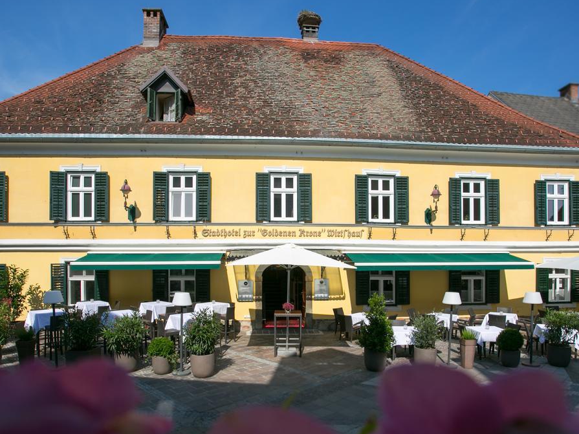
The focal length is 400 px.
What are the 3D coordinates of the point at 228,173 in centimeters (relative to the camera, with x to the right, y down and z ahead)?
(-204, -146, 1322)

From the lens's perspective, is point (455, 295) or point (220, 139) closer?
point (455, 295)

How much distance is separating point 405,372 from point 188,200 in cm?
1312

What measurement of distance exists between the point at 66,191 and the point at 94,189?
932mm

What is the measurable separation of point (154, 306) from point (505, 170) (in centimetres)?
1270

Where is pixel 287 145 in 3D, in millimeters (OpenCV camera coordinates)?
(-63, -2363, 13222)

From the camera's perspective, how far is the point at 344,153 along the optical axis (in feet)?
44.4

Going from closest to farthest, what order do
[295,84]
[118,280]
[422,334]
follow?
[422,334], [118,280], [295,84]

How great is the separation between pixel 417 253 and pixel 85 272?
1101 cm

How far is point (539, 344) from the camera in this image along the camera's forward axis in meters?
12.1

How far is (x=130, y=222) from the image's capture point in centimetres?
1297

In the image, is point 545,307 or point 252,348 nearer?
point 252,348

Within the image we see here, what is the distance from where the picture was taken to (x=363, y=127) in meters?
13.9

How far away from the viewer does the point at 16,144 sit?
41.9 ft

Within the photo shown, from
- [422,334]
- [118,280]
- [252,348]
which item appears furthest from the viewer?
[118,280]

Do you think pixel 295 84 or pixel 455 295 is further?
pixel 295 84

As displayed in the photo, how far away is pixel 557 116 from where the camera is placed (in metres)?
19.7

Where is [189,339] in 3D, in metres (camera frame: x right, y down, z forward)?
(-2.14, 2.63, 8.56)

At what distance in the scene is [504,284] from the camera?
1413cm

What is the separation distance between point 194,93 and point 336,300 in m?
9.17

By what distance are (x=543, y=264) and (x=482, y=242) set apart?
2.09m

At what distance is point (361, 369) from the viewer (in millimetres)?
9052

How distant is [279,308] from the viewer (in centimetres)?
1381
